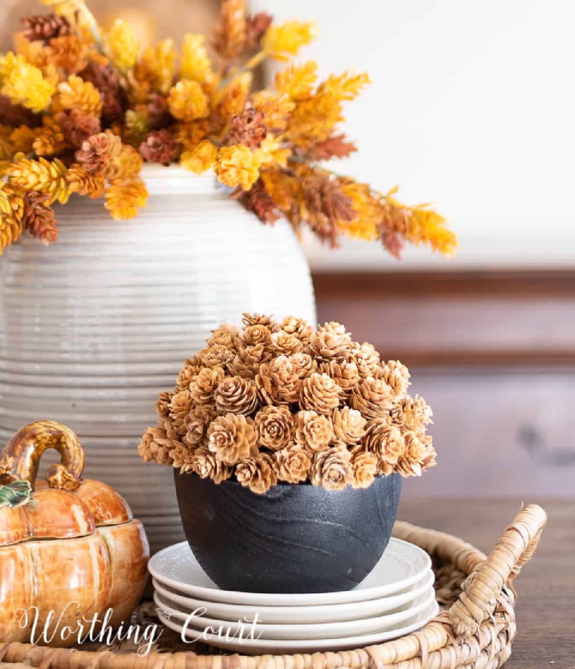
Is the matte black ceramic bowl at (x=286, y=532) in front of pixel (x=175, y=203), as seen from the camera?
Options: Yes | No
Yes
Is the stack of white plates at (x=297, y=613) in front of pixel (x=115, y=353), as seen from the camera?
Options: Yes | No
Yes
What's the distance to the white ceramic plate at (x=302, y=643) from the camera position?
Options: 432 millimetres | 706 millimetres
706 millimetres
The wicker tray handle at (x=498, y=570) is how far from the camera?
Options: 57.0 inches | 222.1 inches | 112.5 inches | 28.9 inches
28.9 inches
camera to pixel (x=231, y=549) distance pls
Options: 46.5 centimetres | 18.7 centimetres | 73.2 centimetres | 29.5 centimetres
73.2 centimetres
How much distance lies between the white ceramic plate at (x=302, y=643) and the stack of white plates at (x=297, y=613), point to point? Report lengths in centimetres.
1.7 centimetres.
